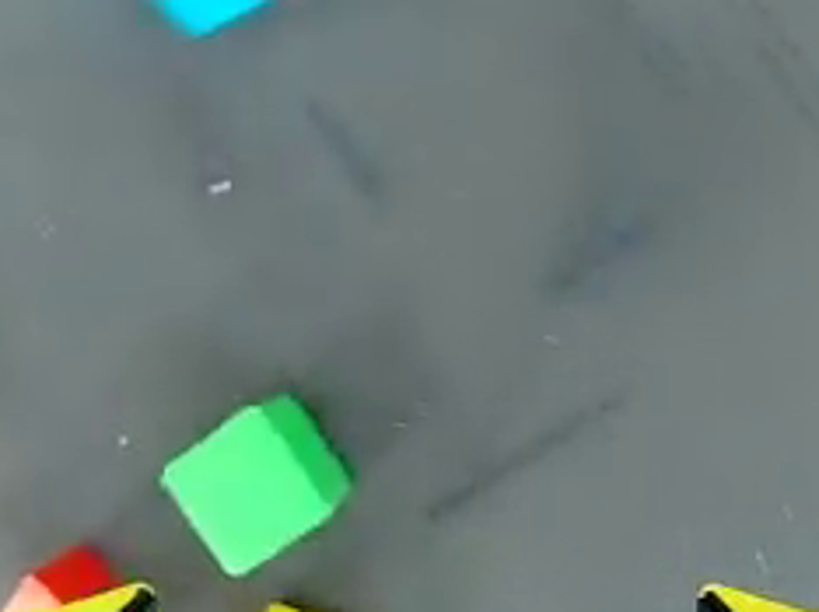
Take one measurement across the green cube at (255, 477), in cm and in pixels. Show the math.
Actual size ≈ 2.9 cm
Opposite edges: (220, 429), (298, 536)
Apparent size = √((298 - 220)² + (536 - 429)²) = 132 px
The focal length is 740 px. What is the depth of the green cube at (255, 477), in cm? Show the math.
Distance from the camera = focal length × actual size / apparent size = 740 × 2.9 / 132 = 16.3 cm
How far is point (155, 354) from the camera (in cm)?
18.9
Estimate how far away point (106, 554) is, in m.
0.19
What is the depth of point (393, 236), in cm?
18.7
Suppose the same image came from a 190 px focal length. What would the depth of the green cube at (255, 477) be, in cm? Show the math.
Distance from the camera = focal length × actual size / apparent size = 190 × 2.9 / 132 = 4.2 cm
